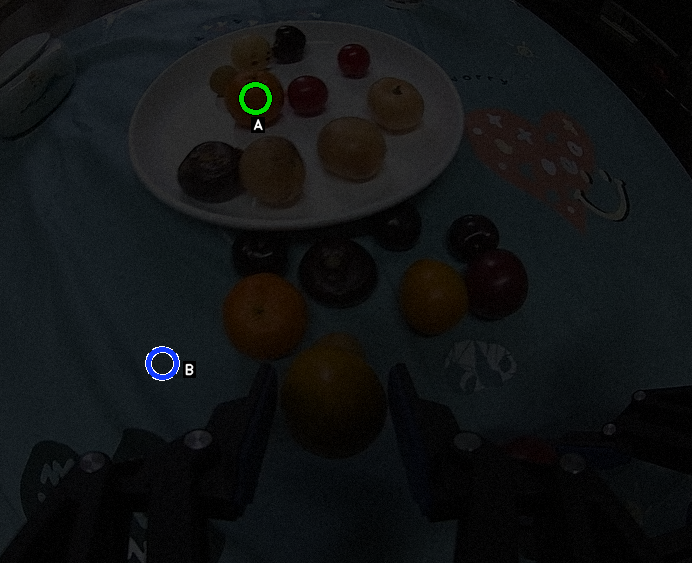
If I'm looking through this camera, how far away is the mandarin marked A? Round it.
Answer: The depth is 23 centimetres.
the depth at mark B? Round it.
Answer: 18 centimetres from the camera.
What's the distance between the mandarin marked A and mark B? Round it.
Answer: Best guess: 19 centimetres.
